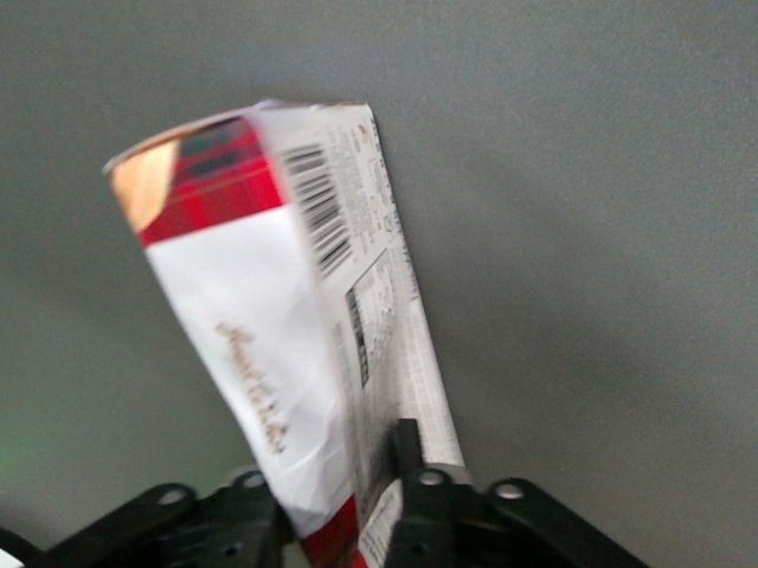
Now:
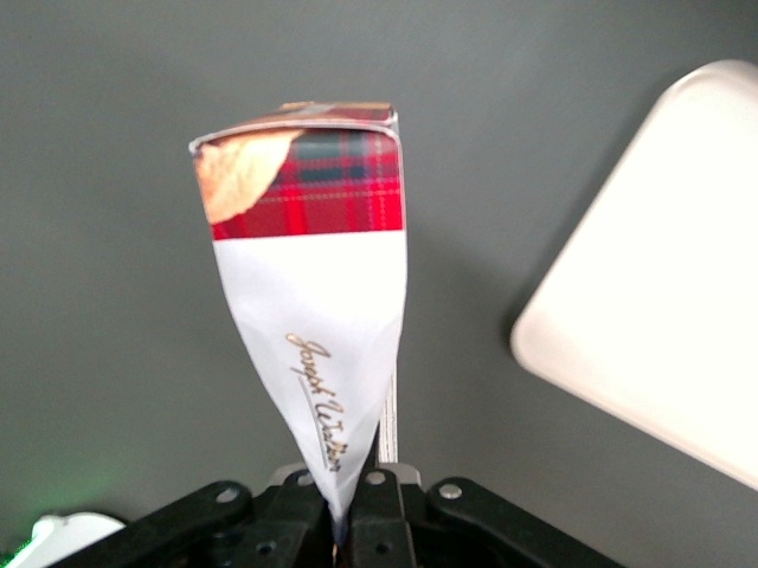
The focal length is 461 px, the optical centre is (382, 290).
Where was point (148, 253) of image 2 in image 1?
out of view
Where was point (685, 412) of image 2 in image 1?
out of view
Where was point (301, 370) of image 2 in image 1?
moved
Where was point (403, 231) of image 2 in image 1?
moved
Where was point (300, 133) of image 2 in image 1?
moved
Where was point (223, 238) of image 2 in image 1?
moved
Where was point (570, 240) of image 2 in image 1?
out of view
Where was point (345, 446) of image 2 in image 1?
moved
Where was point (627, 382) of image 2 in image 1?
out of view
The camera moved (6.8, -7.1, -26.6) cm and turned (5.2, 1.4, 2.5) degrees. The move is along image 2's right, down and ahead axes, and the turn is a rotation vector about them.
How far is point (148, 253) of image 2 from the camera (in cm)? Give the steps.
In image 1: out of view, so can't triangulate
Estimated depth ≈ 44.1 cm
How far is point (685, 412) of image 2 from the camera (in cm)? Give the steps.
In image 1: out of view, so can't triangulate
Estimated depth ≈ 39.6 cm
